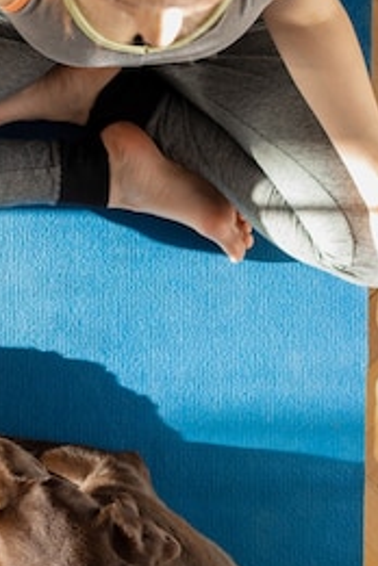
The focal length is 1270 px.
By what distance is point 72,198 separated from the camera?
222 centimetres

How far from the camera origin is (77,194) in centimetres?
221

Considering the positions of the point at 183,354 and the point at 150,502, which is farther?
the point at 183,354

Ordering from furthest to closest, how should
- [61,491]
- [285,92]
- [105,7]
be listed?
[285,92] → [61,491] → [105,7]

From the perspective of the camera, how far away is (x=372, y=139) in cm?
193

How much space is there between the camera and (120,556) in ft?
5.66

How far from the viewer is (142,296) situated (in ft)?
7.60

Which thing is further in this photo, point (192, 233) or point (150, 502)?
point (192, 233)

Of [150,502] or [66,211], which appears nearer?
[150,502]

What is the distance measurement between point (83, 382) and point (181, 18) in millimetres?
1046

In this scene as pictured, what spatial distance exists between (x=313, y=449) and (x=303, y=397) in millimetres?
98

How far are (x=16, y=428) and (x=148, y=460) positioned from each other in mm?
249

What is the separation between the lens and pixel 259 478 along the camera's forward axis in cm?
233

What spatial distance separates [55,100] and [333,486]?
34.1 inches

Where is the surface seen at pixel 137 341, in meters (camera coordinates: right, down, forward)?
(-0.09, 0.11, 2.31)

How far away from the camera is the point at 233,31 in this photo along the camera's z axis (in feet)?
5.66

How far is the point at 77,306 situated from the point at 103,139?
31 cm

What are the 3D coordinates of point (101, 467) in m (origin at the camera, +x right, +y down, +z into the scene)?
(-0.14, 0.30, 2.06)

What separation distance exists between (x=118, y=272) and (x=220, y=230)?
204 mm

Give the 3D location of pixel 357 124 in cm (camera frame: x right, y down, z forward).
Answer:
(25, -24, 192)

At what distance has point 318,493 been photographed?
7.69 feet

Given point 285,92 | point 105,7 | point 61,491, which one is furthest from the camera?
point 285,92

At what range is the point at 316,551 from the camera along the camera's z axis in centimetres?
235
